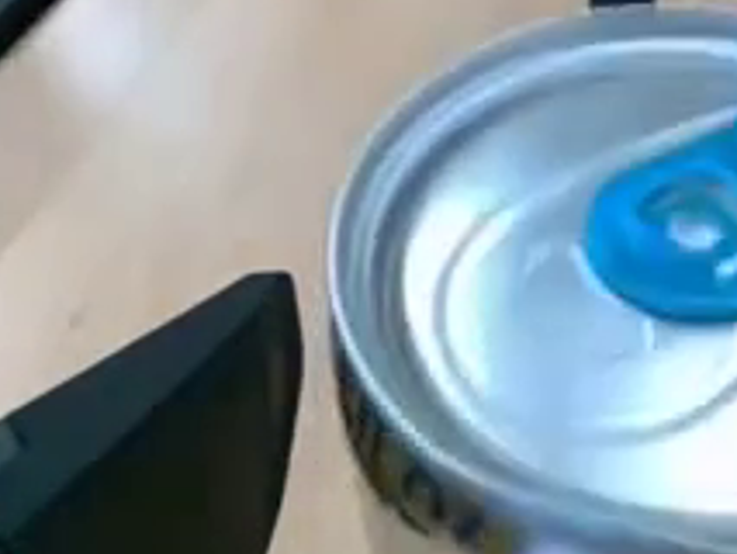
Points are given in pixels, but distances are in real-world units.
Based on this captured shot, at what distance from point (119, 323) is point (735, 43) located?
0.192 meters

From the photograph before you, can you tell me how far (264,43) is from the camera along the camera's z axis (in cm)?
32.1

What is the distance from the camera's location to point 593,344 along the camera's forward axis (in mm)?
74

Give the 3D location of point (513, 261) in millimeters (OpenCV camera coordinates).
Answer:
(11, -1, 80)

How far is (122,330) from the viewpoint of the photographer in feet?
0.846

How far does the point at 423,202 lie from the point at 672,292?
2.0cm

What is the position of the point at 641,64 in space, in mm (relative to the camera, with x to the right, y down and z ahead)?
(23, -18, 90)

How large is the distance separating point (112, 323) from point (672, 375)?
0.202 meters

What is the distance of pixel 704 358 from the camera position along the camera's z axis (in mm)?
72

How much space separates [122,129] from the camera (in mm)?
304

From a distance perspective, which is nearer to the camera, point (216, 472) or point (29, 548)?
point (29, 548)

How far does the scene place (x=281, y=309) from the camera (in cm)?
10.0

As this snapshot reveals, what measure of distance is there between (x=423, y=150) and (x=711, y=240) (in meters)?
0.023

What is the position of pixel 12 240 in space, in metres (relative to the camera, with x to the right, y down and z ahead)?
(-0.083, -0.010, 0.282)

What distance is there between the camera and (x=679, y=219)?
79 mm

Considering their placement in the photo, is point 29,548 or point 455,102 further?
point 455,102

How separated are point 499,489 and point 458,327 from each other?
0.012m

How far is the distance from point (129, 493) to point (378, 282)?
0.83 inches

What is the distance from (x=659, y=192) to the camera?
0.265ft

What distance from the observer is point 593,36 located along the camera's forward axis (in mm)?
91
